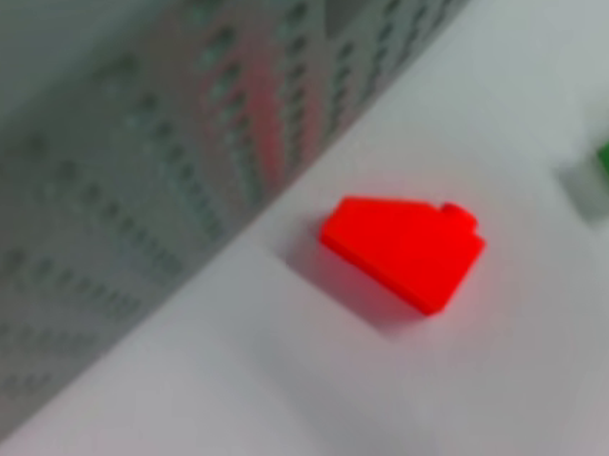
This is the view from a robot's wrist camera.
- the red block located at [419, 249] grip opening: 1.9 centimeters
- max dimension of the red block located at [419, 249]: 3.0 centimeters
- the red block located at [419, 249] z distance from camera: 19.0 centimeters
